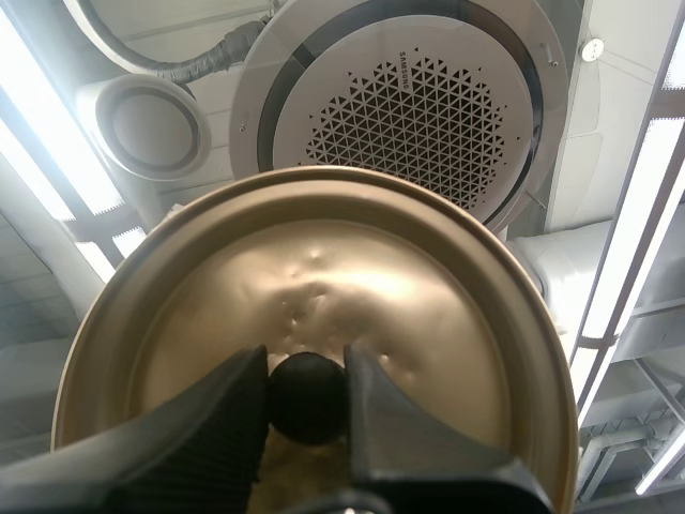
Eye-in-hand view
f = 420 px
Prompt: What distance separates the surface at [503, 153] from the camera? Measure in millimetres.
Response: 1178

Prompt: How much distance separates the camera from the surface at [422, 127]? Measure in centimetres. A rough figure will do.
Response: 109

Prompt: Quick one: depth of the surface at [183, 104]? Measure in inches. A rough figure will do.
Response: 43

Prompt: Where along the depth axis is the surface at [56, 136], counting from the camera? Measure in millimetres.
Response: 1078

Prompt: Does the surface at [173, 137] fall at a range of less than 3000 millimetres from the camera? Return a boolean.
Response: true

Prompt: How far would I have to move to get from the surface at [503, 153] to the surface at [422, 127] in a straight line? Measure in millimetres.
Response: 264

